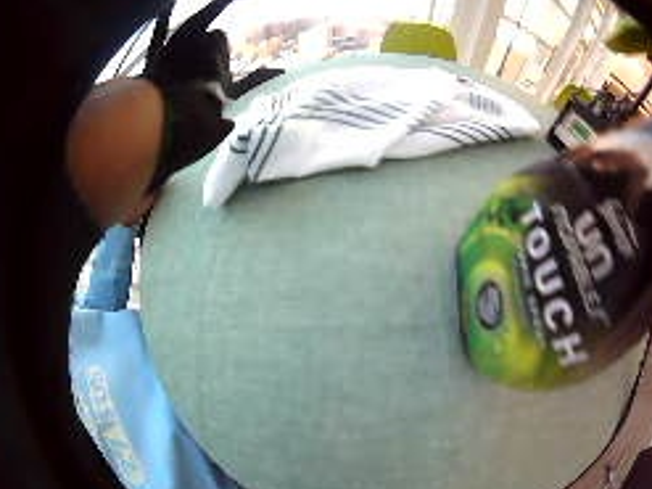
closer one (the surface at (436, 281), the surface at (326, 112)) ... The surface at (436, 281)
depth at the surface at (228, 196) ... 22 cm
the surface at (426, 241) camera range ... 16 cm
dist the surface at (326, 112) to the surface at (228, 196) ... 14 cm
spatial distance the surface at (339, 204) to the surface at (365, 276) ... 7 cm
